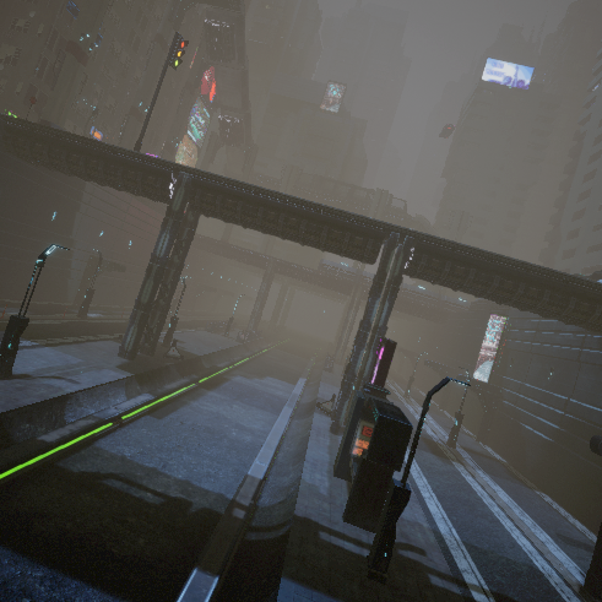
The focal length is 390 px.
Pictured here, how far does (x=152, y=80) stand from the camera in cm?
4452

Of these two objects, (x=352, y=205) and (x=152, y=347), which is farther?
(x=352, y=205)

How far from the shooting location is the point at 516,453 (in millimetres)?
29349

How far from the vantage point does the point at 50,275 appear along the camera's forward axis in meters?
32.9

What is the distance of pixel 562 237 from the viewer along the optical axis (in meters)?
60.6

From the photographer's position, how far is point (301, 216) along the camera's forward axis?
75.0 feet

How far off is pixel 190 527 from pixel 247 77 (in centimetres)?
5779

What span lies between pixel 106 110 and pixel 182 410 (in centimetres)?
4418

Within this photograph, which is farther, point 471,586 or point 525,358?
point 525,358

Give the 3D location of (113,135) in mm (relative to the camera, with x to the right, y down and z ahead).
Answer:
(-25925, -22941, 52505)

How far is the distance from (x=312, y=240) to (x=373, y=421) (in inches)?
440

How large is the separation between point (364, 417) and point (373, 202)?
186 feet

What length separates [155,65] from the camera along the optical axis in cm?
4393

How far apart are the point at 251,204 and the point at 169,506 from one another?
16.4m

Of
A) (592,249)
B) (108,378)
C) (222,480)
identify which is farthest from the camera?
(592,249)

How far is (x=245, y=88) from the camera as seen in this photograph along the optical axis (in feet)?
184

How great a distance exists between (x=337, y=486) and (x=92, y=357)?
15142 mm

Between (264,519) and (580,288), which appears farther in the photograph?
(580,288)

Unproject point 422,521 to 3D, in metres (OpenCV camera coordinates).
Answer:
(4.53, 8.22, 15.22)

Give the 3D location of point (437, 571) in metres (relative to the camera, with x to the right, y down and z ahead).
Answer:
(4.03, 8.01, 12.16)

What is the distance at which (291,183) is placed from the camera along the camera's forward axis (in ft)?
227

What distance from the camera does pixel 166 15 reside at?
43.3 meters

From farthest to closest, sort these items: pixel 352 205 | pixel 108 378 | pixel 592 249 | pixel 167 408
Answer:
pixel 352 205, pixel 592 249, pixel 167 408, pixel 108 378
